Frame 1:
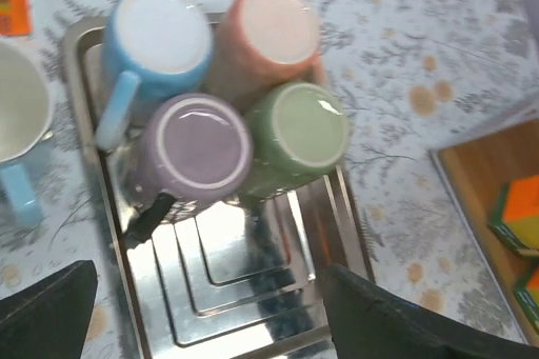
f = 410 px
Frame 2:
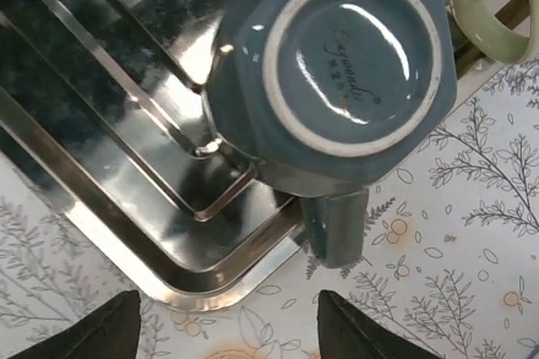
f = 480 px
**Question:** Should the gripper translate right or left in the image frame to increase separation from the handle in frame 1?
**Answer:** right

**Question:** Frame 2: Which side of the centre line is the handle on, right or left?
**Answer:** right

